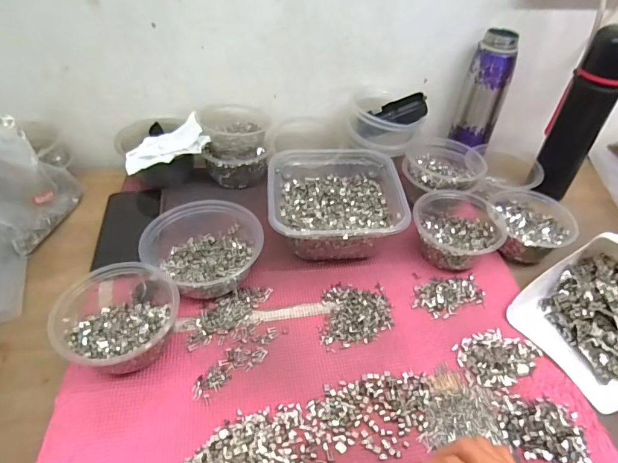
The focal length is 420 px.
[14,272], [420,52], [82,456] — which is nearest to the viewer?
[82,456]

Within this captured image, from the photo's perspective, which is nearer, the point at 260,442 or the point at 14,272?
the point at 260,442

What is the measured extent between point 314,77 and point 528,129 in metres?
0.395

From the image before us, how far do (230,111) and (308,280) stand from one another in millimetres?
316

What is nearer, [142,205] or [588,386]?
[588,386]

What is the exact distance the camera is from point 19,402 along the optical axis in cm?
42.2

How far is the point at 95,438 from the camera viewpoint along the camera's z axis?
1.285ft

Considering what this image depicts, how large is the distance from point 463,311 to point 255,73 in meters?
0.455

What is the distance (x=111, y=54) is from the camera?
60.5cm

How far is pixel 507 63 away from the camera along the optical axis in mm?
604

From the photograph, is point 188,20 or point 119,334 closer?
point 119,334

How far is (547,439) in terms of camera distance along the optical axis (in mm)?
381

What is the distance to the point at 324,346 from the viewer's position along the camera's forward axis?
46.0 cm

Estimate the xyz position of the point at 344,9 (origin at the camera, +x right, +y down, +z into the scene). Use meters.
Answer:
(0.051, -0.316, 0.599)

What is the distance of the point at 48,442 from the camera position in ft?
1.283

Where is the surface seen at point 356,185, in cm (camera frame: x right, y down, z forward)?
(7.0, -6.6, 60.8)

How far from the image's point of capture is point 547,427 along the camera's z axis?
386mm

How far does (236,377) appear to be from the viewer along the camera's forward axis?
0.434 m

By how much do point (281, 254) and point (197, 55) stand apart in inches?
12.60

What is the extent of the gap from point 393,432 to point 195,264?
29.2cm

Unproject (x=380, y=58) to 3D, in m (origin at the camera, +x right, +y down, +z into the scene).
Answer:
(0.111, -0.266, 0.643)

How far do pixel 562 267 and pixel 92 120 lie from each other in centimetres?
69.2

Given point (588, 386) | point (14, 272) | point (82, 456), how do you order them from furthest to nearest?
point (14, 272) > point (588, 386) > point (82, 456)
